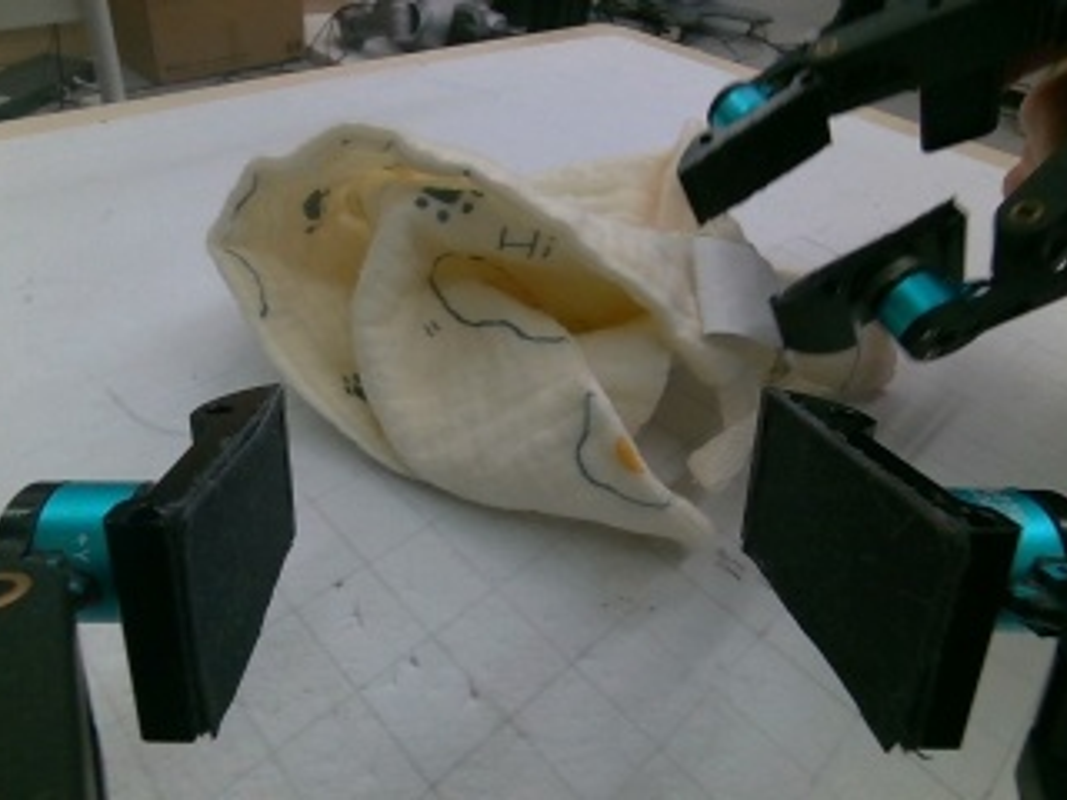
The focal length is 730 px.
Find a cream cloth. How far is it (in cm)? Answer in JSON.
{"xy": [468, 295], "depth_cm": 19.4}
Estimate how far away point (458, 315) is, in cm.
19.3
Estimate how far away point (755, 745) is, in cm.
14.7
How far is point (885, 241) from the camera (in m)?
0.150
